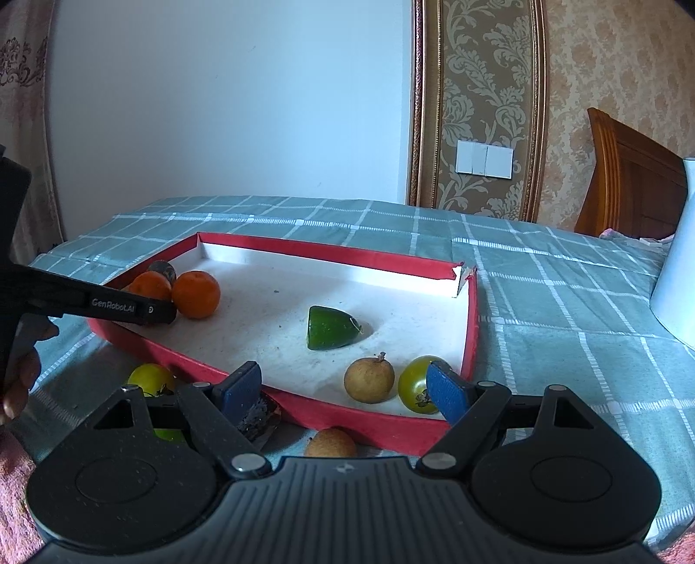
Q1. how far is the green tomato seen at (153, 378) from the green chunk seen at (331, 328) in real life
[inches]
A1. 4.9 inches

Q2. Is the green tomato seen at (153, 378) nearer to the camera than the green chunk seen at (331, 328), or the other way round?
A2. the green tomato

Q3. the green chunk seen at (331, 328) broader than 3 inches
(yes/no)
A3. no

